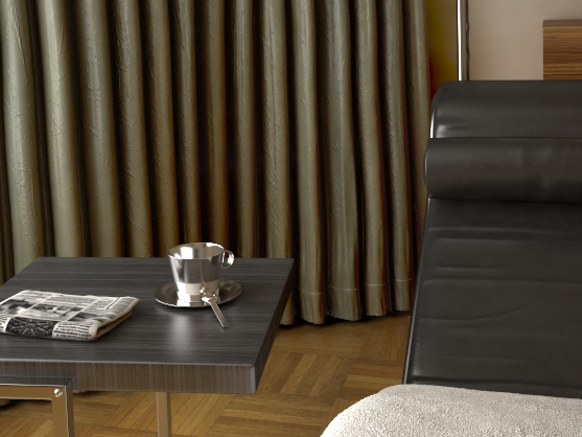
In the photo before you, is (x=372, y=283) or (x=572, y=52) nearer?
(x=572, y=52)

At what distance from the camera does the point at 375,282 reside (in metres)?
2.89

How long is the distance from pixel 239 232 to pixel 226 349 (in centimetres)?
139

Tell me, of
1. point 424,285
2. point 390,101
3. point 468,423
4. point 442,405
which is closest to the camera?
point 468,423

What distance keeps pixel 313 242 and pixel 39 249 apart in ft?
2.75

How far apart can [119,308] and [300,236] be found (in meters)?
1.37

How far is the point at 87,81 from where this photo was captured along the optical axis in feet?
7.68

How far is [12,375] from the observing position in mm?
1387

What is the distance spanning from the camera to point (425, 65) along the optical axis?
9.32 ft

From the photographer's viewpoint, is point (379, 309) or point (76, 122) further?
point (379, 309)

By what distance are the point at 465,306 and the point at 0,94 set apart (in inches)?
49.6

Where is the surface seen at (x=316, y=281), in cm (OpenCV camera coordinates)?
(7, 18, 284)

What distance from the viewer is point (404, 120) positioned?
284 centimetres

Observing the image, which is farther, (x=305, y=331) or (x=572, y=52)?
(x=305, y=331)

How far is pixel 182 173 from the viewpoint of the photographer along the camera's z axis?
2.58 meters

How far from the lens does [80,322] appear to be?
4.74 ft

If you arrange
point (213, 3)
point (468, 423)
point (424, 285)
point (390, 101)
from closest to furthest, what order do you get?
point (468, 423) < point (424, 285) < point (213, 3) < point (390, 101)

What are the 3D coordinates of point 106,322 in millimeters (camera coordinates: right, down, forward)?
(-283, 156, 1452)

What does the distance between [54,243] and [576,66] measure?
1.48 meters

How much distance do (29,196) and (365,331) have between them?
1097mm

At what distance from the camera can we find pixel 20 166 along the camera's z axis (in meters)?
2.29

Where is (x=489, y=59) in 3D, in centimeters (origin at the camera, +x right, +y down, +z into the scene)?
(66, -52, 302)

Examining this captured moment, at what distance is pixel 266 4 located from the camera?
2.62 meters
